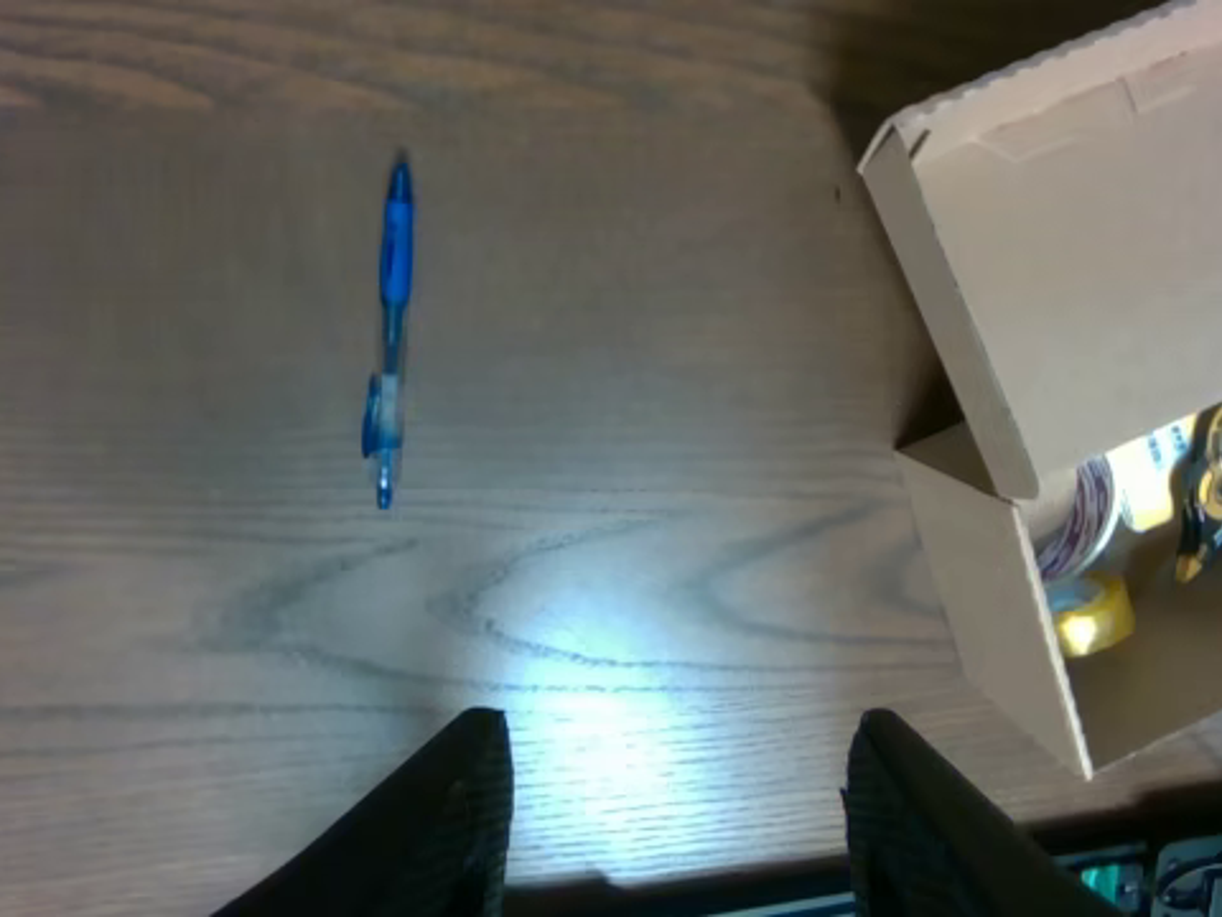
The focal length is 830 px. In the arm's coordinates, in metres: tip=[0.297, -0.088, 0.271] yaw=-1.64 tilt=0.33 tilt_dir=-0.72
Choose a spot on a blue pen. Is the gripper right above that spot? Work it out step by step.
Blue pen: at (380, 424)
Going straight down, the gripper lands at: (538, 415)
Offset right in the image ≈ -0.066 m
Offset up in the image ≈ -0.003 m
Image right, in the arm's axes = (cos(yaw), sin(yaw)) = (cos(-1.64), sin(-1.64)) = (-0.069, -0.998)
Image up, in the arm's axes = (-sin(yaw), cos(yaw)) = (0.998, -0.069)
Move = offset right * image right + offset up * image up = -0.066 * (-0.069, -0.998) + (-0.003) * (0.998, -0.069) = (0.002, 0.066) m
New position = tip + move = (0.297, -0.088) + (0.002, 0.066) = (0.299, -0.022) m
Distance to move = sqrt(0.002^2 + 0.066^2) = 0.066 m
Lined up (within 0.02 m)? 0.066 >= 0.02, so no
